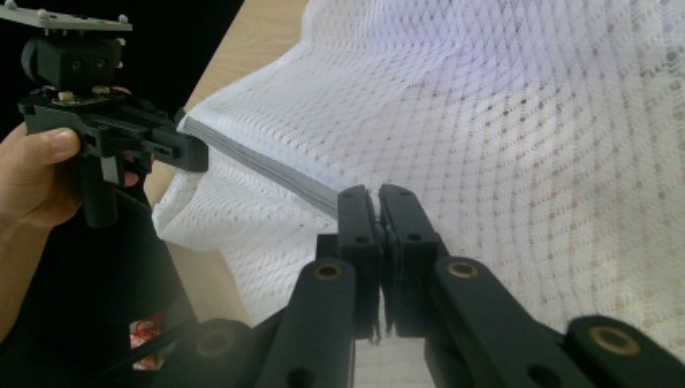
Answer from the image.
> For this image, determine the depth of pixel (x=16, y=222). Measure in centimetres. Just the number.
25.2
> Find the distance between pixel (x=563, y=73) and the zipper at pixel (x=275, y=173). Measure in centimetres. Just the number.
12.7
> depth of the zipper at pixel (x=275, y=173)
Measure in centimetres. Just the number.
17.0
> What depth would a depth sensor at the camera report for pixel (x=563, y=73) in centimetres? Just the number.
13.1
> Does pixel (x=260, y=67) or pixel (x=196, y=194) sit farther from the camera?
pixel (x=260, y=67)
